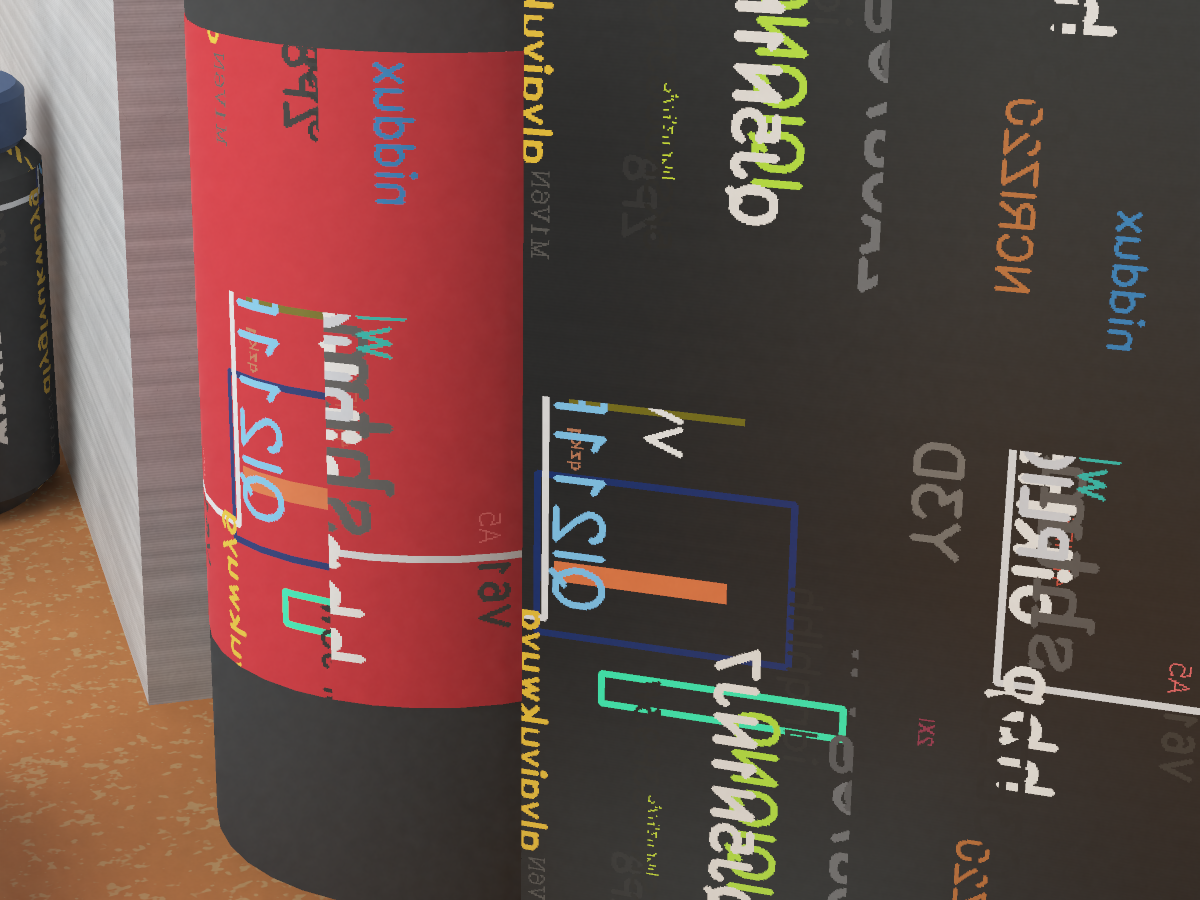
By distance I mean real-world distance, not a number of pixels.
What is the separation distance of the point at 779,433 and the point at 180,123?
0.233 m

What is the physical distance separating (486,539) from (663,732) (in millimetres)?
120

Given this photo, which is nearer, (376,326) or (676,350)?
(676,350)

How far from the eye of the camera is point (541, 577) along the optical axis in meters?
0.304

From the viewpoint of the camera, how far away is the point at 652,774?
308 millimetres

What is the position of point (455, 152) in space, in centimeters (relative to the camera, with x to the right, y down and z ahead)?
(-2.3, -4.8, 39.7)

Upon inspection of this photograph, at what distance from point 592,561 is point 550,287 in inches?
1.37

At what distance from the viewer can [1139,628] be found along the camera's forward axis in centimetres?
28.1

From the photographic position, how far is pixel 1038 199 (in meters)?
0.270

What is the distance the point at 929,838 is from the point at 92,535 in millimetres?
359

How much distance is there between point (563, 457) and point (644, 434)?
0.011m

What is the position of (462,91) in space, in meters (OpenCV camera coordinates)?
(-0.022, -0.058, 0.394)

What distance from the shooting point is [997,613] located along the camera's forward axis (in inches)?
11.27

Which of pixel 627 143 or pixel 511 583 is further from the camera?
pixel 511 583

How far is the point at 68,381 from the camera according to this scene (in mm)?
643

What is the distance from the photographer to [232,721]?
1.485 feet

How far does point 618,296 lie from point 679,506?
2.7 centimetres

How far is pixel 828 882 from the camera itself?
30.4cm

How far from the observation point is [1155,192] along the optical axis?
26.6cm

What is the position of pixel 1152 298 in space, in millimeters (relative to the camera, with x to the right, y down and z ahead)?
(61, -17, 269)
